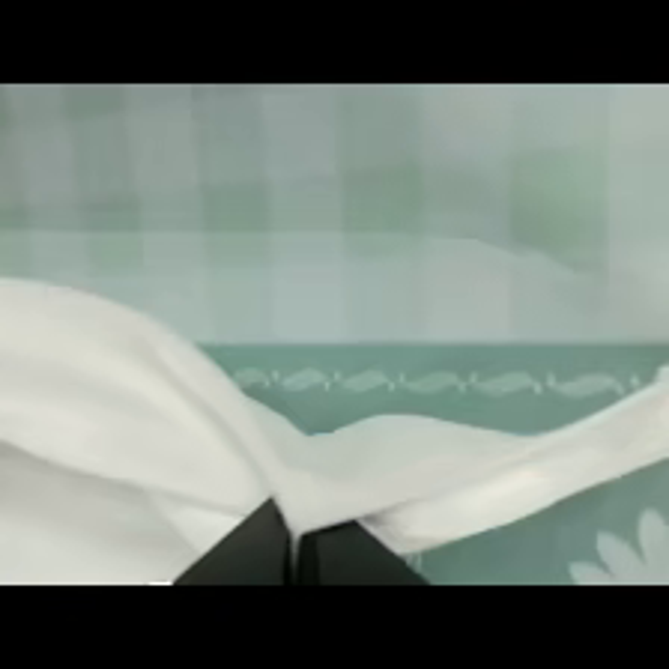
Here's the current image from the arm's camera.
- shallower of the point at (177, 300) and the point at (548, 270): the point at (548, 270)
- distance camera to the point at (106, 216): 15.6 inches
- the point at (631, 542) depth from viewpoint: 12.6 inches
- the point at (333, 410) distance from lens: 14.6 inches
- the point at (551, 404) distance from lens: 12.8 inches
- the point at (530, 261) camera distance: 12.5 inches
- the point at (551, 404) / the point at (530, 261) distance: 2.7 inches
